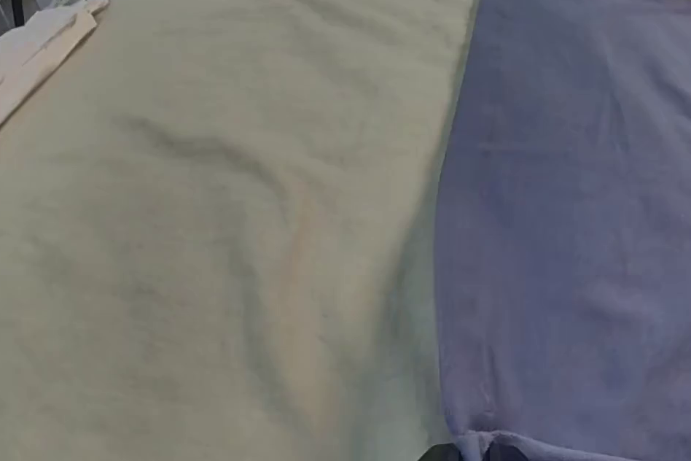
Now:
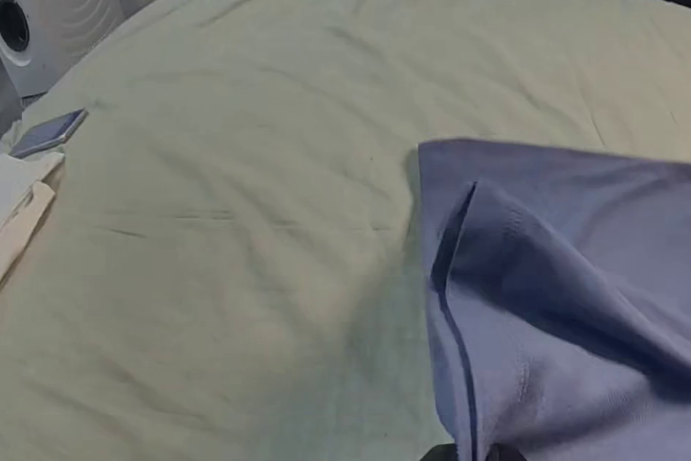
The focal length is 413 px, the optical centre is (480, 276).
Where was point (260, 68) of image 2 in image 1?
out of view
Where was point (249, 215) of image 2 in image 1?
[301, 7]
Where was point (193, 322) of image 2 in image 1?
[231, 76]
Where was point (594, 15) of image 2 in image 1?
out of view
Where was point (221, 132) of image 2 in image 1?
out of view
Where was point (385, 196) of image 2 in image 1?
out of view
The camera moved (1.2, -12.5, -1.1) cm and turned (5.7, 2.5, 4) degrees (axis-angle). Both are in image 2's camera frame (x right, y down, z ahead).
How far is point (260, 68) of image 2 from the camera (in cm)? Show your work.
Match in image 1: out of view, so can't triangulate
Depth by eye ≈ 40.6 cm
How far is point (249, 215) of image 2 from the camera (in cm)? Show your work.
Match in image 1: (301, 7)
Lens distortion: too large to triangulate
Depth by eye ≈ 28.2 cm
